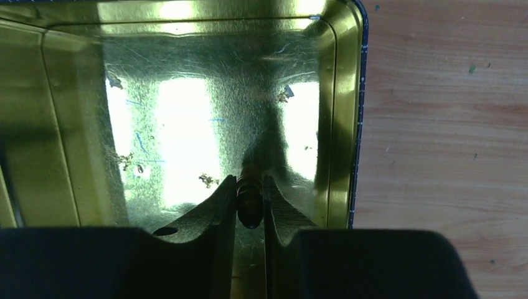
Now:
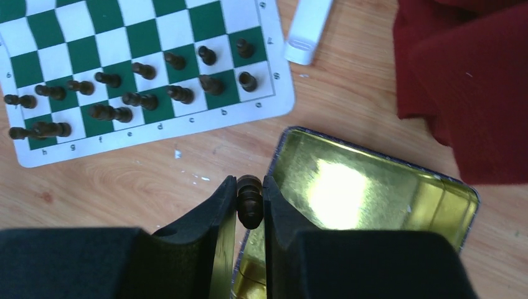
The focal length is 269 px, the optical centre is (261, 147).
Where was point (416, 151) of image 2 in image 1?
out of view
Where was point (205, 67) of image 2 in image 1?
out of view
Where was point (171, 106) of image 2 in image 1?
out of view
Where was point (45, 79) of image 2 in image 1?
out of view
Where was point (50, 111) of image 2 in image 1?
out of view
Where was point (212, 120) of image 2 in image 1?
out of view
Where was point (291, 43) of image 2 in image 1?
out of view
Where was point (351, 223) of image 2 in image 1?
[214, 147]
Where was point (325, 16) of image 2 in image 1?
out of view
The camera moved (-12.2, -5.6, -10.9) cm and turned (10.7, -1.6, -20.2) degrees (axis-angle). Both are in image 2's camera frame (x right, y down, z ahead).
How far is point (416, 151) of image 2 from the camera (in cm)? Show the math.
In image 1: out of view, so can't triangulate
Depth by eye: about 26.8 cm
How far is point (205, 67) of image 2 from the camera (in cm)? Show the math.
In image 1: out of view, so can't triangulate
Depth by eye: about 28.6 cm
